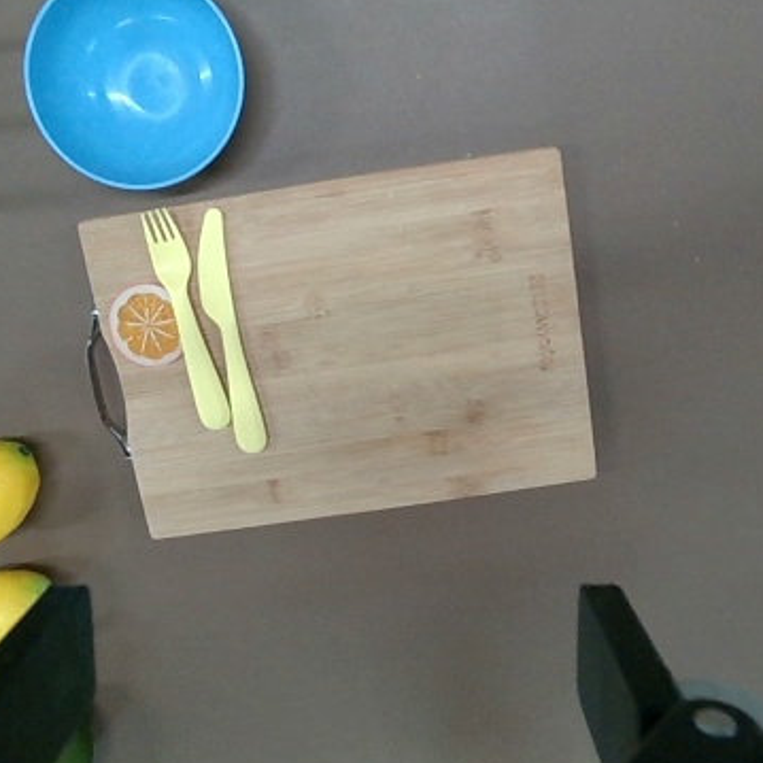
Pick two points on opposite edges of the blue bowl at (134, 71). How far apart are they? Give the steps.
Actual size: about 13.5 cm
Edges: (24, 75), (243, 75)
Size in pixels = 243 - 24 = 219 px
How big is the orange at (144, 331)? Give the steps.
Actual size: about 5.6 cm
Edges: (134, 285), (151, 364)
Size in pixels = sqrt((151 - 134)^2 + (364 - 285)^2) = 81 px
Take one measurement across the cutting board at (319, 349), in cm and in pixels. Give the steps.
Actual size: about 32.2 cm
Edges: (120, 379), (576, 312)
Size in pixels = sqrt((576 - 120)^2 + (379 - 312)^2) = 461 px
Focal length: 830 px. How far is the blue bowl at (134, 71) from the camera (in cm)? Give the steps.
Distance = focal length * actual size / size in pixels = 830 * 13.5 / 219 = 51.2 cm
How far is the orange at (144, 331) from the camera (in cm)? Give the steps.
Distance = focal length * actual size / size in pixels = 830 * 5.6 / 81 = 57.4 cm
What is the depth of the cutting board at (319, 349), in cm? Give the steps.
Distance = focal length * actual size / size in pixels = 830 * 32.2 / 461 = 58.0 cm
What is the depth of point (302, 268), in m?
0.563
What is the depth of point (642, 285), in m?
0.576
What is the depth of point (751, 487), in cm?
60.3
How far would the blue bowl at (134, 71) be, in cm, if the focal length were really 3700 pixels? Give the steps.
Distance = focal length * actual size / size in pixels = 3700 * 13.5 / 219 = 228.1 cm
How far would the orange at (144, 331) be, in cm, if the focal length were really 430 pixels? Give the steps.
Distance = focal length * actual size / size in pixels = 430 * 5.6 / 81 = 29.7 cm
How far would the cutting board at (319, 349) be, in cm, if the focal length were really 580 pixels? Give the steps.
Distance = focal length * actual size / size in pixels = 580 * 32.2 / 461 = 40.5 cm
